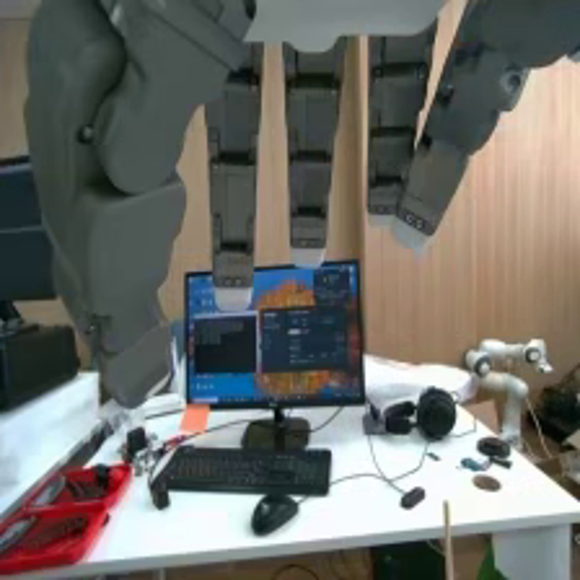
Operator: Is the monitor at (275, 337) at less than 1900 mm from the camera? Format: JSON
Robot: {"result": true}
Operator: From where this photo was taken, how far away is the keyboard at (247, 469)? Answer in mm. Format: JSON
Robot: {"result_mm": 907}
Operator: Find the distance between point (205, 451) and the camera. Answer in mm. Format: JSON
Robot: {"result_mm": 1002}
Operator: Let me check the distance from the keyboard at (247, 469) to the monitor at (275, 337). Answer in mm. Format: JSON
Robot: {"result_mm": 300}
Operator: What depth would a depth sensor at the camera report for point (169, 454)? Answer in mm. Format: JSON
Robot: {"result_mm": 1035}
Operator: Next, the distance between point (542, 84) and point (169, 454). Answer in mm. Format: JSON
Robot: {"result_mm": 3245}
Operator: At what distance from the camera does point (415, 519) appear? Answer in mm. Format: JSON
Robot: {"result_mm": 729}
